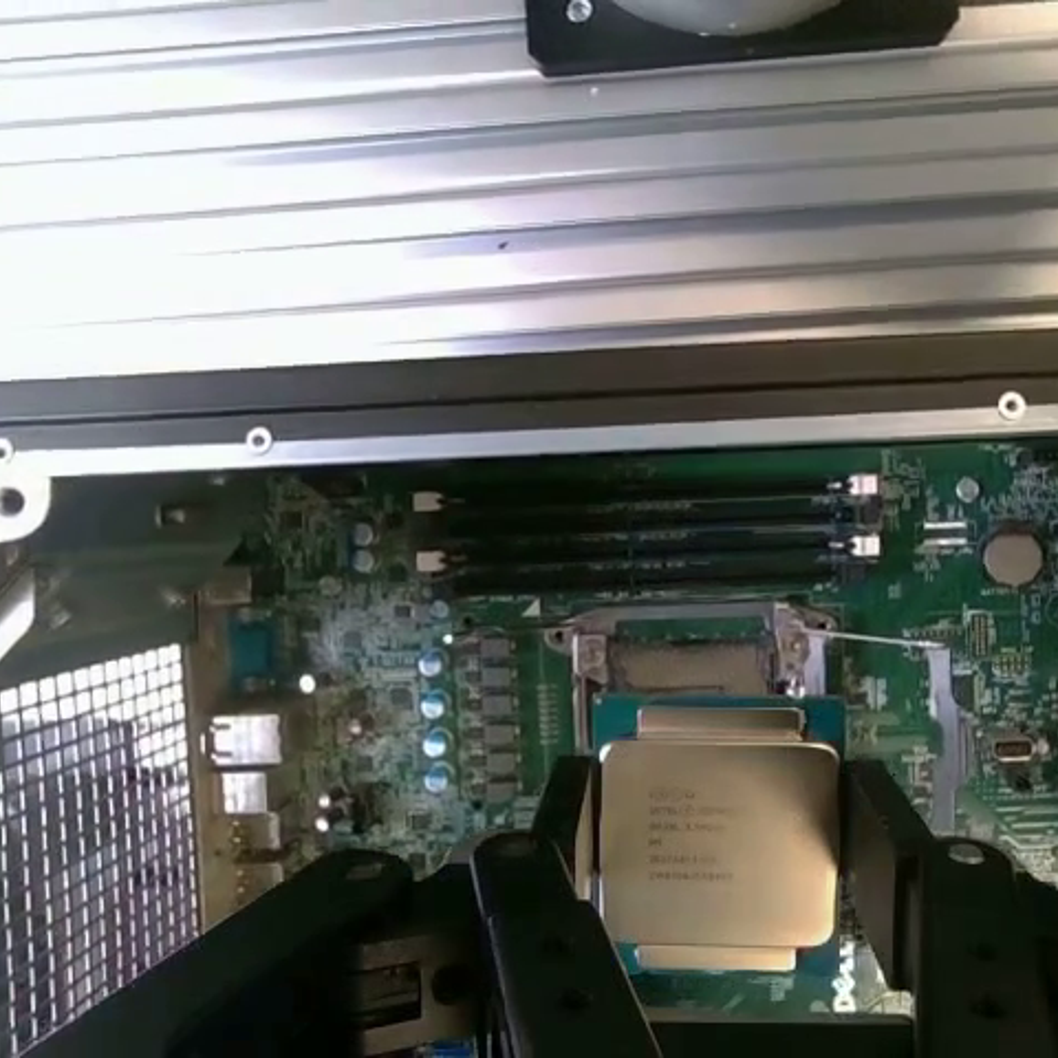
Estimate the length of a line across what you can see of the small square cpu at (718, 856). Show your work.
Real span ≈ 4.2 cm
Opposite edges: (716, 968), (721, 699)
Span in the image = √((721 − 716)² + (968 − 699)²) = 269 px
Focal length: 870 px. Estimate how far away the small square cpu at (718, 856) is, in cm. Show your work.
Distance = focal length × real span / span in the image = 870 × 4.2 / 269 = 13.6 cm
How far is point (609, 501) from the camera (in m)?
0.31
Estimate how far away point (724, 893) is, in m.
0.14
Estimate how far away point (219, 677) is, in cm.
29.4
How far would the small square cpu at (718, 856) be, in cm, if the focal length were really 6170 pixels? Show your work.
Distance = focal length × real span / span in the image = 6170 × 4.2 / 269 = 96.3 cm
